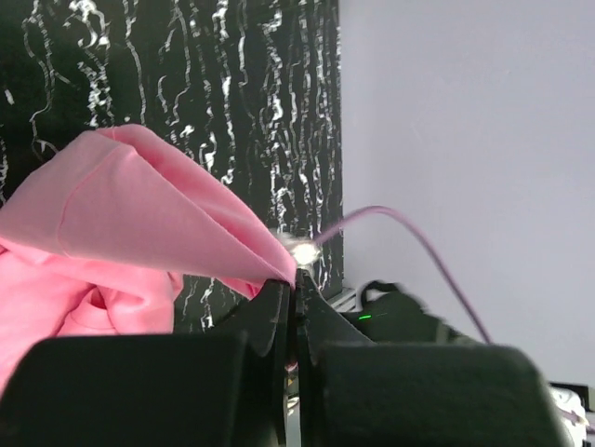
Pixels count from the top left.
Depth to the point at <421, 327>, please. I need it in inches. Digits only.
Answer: 11.3
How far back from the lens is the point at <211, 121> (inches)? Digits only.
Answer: 18.8
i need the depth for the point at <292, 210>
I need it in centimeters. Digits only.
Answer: 65.6
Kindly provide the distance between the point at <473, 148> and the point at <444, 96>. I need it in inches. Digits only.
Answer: 5.0
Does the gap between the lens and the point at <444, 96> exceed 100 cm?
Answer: no
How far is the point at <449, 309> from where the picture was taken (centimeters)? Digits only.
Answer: 80.9
